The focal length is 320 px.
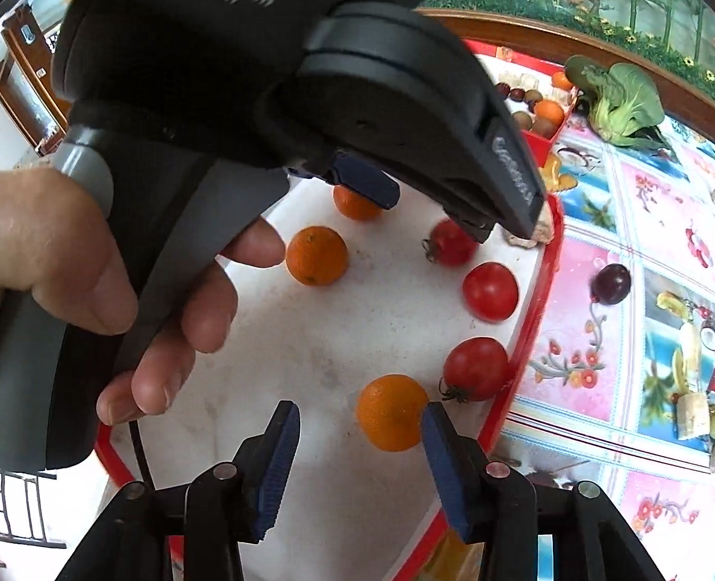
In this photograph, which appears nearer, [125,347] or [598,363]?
[125,347]

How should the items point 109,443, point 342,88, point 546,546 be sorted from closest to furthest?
point 342,88, point 546,546, point 109,443

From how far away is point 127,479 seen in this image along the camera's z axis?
0.14 metres

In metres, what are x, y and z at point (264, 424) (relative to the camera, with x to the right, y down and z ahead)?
(-0.051, 0.073, 0.161)

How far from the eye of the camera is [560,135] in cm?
26.8

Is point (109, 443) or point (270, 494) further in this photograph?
point (109, 443)

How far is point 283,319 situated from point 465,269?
11.7 centimetres

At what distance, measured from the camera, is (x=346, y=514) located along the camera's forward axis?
5.20 inches

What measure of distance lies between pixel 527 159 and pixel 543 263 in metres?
0.13

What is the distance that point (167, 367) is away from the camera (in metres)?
0.07

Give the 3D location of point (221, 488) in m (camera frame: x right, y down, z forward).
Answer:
(-0.034, 0.048, 0.064)

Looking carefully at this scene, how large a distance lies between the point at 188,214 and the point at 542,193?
98 millimetres

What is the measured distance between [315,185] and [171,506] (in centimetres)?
24.0

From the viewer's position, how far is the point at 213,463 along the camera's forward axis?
0.497 ft

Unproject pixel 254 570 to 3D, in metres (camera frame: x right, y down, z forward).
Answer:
(-0.057, 0.147, 0.118)

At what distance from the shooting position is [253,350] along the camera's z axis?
18.5 cm

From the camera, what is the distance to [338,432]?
0.507 feet

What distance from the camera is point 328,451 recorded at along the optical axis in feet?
0.49

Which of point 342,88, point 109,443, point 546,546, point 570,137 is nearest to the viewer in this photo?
point 342,88

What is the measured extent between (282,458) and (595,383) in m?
0.17

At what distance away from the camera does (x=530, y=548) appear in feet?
0.14

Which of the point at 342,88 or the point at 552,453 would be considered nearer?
the point at 342,88

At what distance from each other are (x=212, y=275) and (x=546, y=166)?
28.7cm
